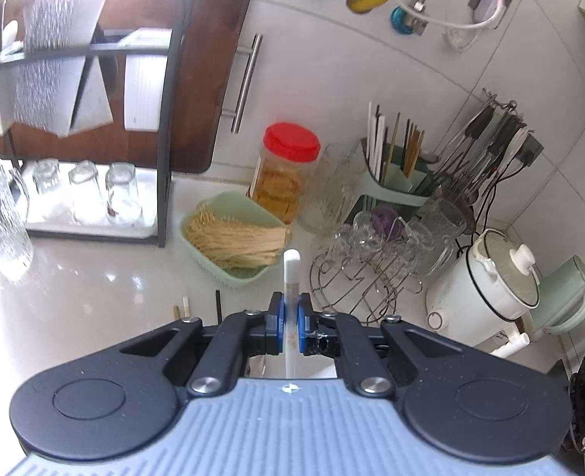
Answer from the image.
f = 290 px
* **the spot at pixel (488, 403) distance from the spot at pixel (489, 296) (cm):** 43
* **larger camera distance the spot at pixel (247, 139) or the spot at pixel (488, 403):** spot at pixel (247, 139)
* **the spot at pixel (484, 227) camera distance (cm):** 81
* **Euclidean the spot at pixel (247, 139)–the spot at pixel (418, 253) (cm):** 36
